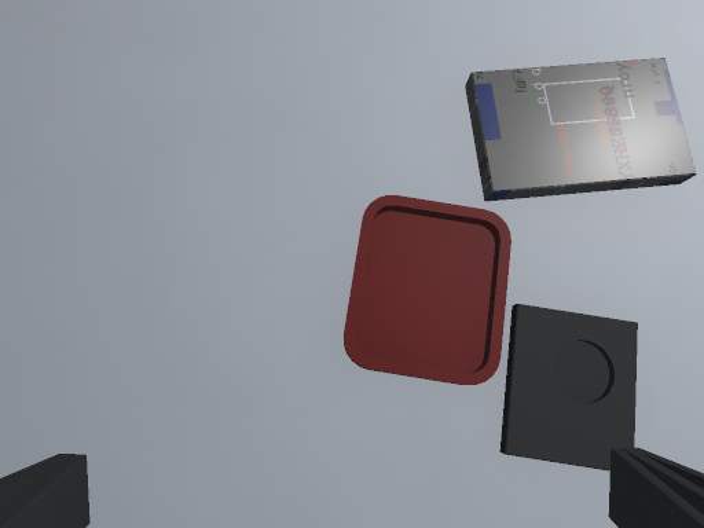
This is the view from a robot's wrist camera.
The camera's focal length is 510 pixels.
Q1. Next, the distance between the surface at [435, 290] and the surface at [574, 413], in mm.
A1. 91

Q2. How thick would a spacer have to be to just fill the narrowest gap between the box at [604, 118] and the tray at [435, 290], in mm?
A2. 9

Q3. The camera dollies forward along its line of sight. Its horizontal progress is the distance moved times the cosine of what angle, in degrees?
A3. 77

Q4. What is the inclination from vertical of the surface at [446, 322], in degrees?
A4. 90

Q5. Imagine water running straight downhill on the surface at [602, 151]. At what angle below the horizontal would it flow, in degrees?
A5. 0

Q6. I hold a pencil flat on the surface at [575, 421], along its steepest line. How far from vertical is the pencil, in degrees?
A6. 90

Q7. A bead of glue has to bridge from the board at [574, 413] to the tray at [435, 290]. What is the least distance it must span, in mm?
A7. 7

